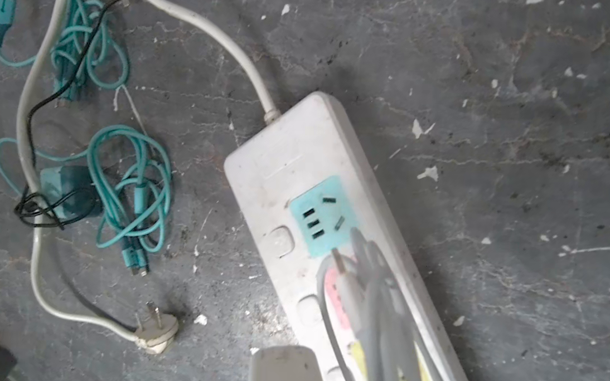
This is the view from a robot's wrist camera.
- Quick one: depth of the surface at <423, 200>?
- 216 mm
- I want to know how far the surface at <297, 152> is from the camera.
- 217 mm
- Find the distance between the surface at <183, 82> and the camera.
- 287 mm
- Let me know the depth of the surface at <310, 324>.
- 214 mm
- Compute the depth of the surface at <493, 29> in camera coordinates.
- 202 mm
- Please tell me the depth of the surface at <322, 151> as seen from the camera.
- 211 mm
